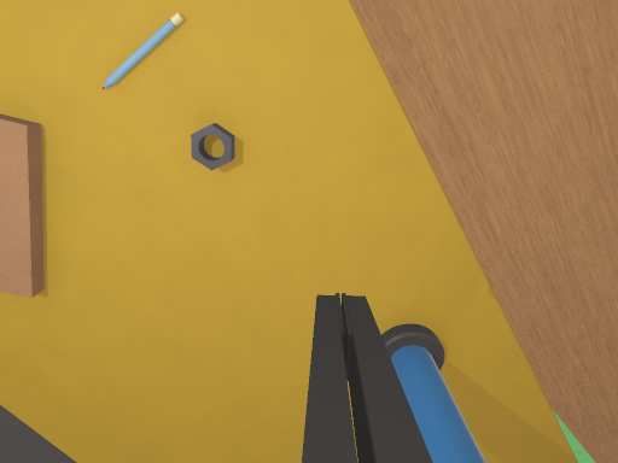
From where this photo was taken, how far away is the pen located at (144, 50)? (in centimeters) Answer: About 31.3 cm
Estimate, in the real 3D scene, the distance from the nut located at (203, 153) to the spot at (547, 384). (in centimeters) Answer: About 210.2 cm
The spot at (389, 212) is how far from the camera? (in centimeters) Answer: About 38.4 cm
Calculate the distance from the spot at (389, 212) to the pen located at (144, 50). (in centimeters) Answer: About 28.9 cm
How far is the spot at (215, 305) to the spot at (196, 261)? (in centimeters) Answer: About 6.4 cm
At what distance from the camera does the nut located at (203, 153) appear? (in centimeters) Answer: About 34.3 cm
